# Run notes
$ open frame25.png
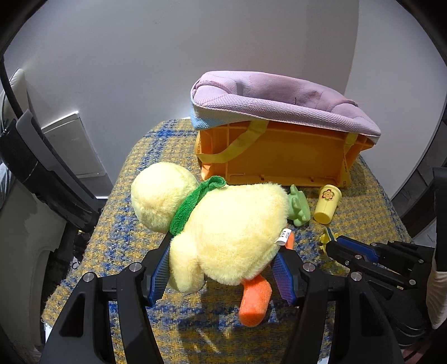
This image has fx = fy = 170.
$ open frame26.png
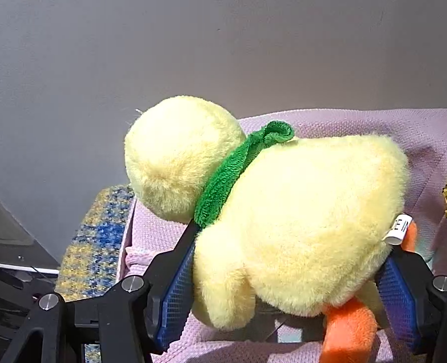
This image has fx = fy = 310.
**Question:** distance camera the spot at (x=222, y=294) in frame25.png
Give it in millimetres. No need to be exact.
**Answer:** About 173 mm from the camera.

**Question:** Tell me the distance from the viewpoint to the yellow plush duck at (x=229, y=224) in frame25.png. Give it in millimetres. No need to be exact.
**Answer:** I'd say 87 mm.

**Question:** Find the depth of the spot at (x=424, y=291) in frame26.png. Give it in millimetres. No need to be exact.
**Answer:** 68 mm, roughly.

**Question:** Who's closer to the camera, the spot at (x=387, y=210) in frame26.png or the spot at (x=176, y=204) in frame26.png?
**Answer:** It looks like the spot at (x=387, y=210) in frame26.png is nearer.

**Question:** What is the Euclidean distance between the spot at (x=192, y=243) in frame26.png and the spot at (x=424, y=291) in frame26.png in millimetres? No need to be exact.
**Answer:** It's about 75 mm.

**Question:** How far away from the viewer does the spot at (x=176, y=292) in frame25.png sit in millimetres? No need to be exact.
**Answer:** The camera is 171 mm from the spot at (x=176, y=292) in frame25.png.

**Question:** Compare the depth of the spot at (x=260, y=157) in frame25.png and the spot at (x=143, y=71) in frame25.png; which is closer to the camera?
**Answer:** Pretty sure it's the spot at (x=260, y=157) in frame25.png.

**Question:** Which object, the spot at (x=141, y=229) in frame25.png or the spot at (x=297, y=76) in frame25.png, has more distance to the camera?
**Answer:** The more distant is the spot at (x=297, y=76) in frame25.png.

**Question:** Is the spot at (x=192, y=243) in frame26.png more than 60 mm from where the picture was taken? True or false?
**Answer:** true

